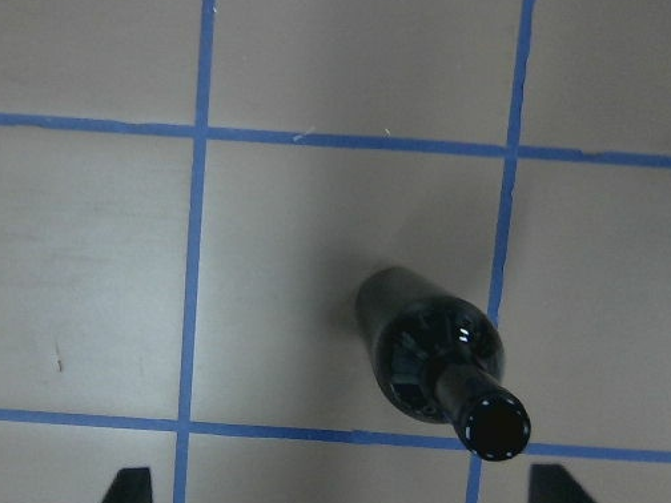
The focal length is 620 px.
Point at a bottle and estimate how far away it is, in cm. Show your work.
Location: (437, 350)
Edge pixels: (413, 417), (476, 309)
Span in the image = sqrt((476 - 413)**2 + (417 - 309)**2) = 125 px
Real span ~ 6.9 cm
Depth = focal length * real span / span in the image = 620 * 6.9 / 125 = 34.2 cm
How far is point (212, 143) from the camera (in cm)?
47.9
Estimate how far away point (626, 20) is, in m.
0.464
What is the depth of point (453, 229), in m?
0.484
